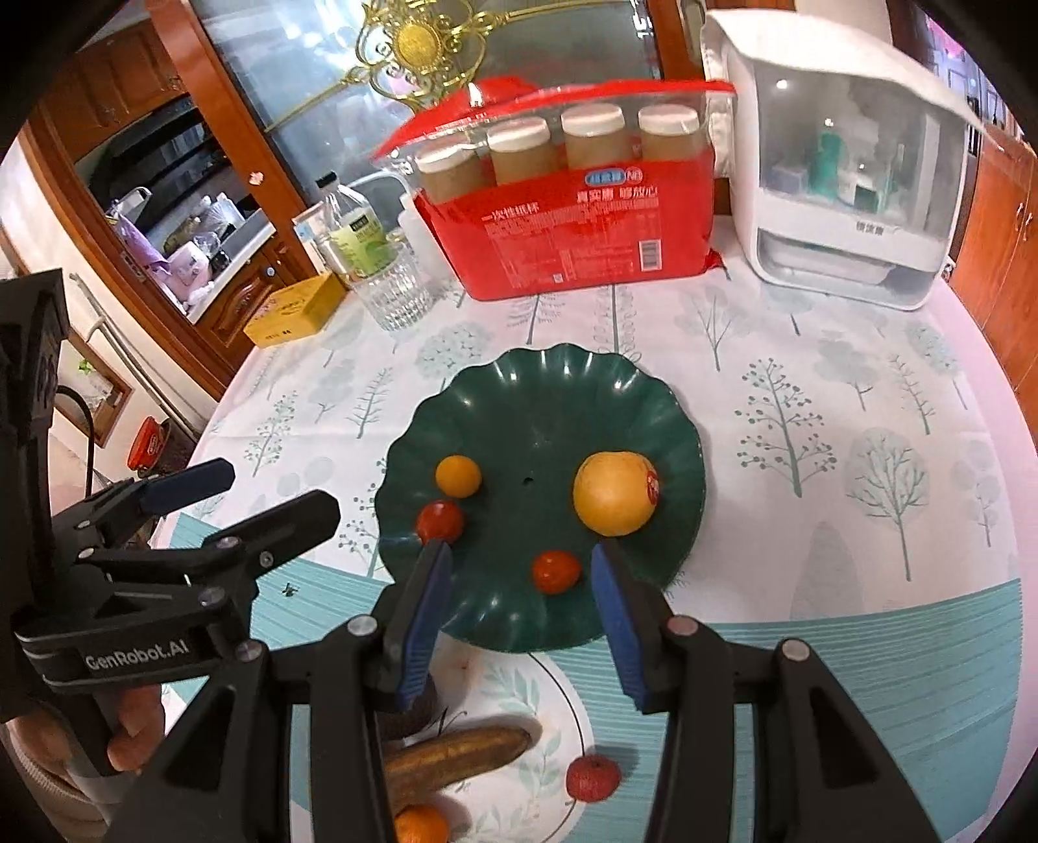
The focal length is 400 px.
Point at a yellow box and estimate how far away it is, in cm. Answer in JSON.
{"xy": [297, 311], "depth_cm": 50.1}
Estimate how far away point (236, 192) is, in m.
1.368
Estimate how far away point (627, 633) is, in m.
0.080
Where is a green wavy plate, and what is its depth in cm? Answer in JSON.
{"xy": [527, 414], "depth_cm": 32.4}
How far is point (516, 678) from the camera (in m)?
0.224
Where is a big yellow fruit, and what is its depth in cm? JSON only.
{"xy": [617, 484], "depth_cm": 22.4}
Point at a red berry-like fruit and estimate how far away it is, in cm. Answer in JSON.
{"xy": [592, 777], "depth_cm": 15.6}
